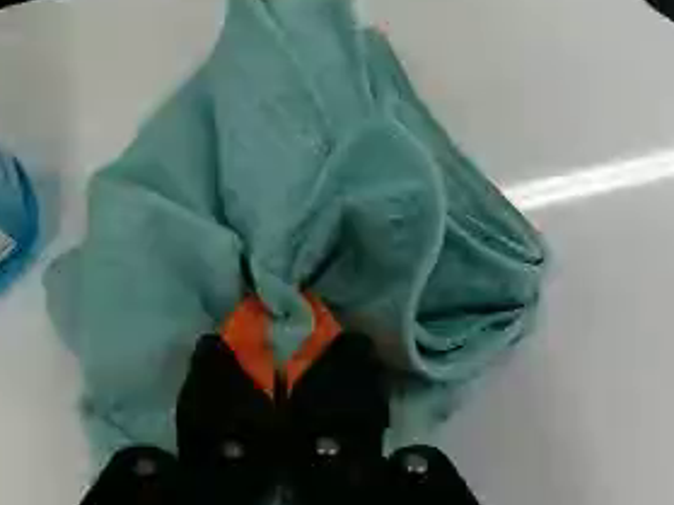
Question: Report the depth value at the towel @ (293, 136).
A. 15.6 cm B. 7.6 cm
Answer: A. 15.6 cm

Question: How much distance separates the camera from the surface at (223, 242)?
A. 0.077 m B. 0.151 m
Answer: B. 0.151 m

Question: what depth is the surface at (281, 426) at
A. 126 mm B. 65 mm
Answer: A. 126 mm

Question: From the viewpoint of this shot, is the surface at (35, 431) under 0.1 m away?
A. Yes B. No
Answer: B. No

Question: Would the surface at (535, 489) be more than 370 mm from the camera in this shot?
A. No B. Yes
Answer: A. No

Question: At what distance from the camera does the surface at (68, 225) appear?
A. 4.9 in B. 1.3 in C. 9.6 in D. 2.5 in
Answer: C. 9.6 in

